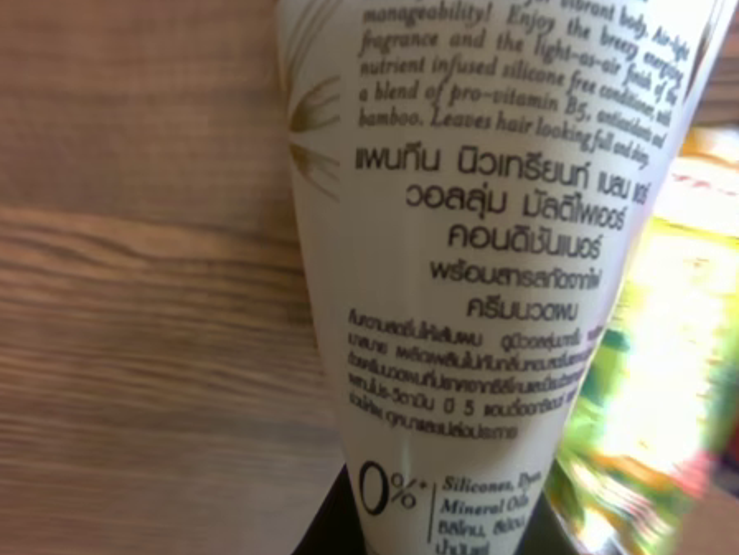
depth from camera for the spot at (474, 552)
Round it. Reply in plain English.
In camera coordinates, the spot at (474, 552) has a depth of 6 centimetres.

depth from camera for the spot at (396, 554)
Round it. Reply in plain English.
In camera coordinates, the spot at (396, 554) has a depth of 6 centimetres.

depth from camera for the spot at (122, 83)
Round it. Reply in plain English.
In camera coordinates, the spot at (122, 83) has a depth of 18 centimetres.

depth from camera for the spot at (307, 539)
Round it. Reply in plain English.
In camera coordinates, the spot at (307, 539) has a depth of 6 centimetres.

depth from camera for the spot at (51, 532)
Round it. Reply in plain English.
In camera coordinates, the spot at (51, 532) has a depth of 23 centimetres.

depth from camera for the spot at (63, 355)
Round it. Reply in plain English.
In camera coordinates, the spot at (63, 355) has a depth of 21 centimetres.

